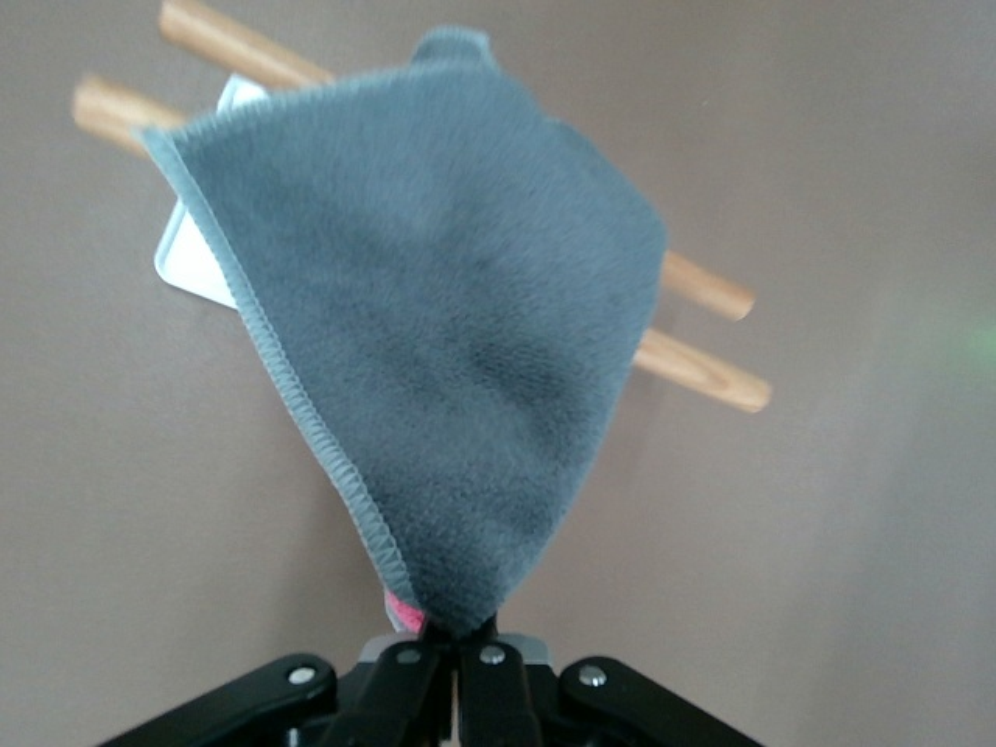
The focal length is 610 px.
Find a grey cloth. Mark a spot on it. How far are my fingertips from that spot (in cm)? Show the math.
Where the fingertips would meet: pixel (465, 608), depth ≈ 16.4 cm
Grey cloth: pixel (441, 263), depth ≈ 16.2 cm
Forward = object depth - fingertip depth = 16.2 - 16.4 = -0.2 cm
Right of the fingertips ≈ -0.6 cm
Down from the fingertips ≈ -9.3 cm
Total distance = sqrt(forward^2 + right^2 + down^2) = sqrt((-0.2)^2 + (-0.6)^2 + (-9.3)^2) = 9.3 cm
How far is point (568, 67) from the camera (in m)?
0.334
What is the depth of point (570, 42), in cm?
33.3
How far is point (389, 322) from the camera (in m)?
0.152
